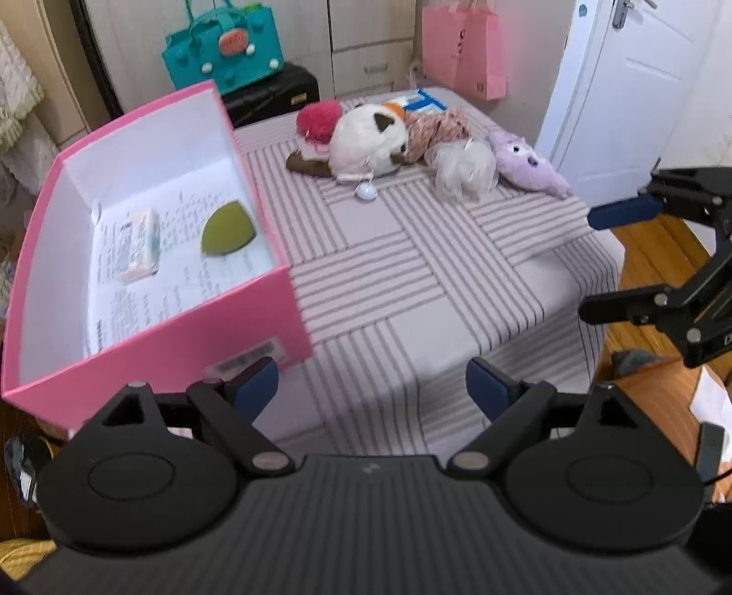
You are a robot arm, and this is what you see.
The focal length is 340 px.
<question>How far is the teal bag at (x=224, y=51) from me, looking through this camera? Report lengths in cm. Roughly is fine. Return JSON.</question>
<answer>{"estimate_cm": 64}</answer>
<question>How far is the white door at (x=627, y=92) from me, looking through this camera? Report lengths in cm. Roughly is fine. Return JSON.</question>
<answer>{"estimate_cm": 73}</answer>
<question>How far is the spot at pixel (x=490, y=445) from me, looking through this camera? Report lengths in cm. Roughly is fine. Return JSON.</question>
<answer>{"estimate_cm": 7}</answer>
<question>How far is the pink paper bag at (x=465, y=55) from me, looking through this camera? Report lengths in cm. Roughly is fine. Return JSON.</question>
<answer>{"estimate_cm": 82}</answer>
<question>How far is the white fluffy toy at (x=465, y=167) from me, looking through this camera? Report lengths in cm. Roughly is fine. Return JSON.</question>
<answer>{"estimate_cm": 31}</answer>
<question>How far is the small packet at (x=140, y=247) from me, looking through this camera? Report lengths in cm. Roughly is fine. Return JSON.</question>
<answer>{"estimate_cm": 27}</answer>
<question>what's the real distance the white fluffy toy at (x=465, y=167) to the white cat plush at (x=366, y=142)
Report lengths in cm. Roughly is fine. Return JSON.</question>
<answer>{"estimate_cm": 10}</answer>
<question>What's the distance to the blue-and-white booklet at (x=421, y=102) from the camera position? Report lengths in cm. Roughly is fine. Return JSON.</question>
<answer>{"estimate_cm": 43}</answer>
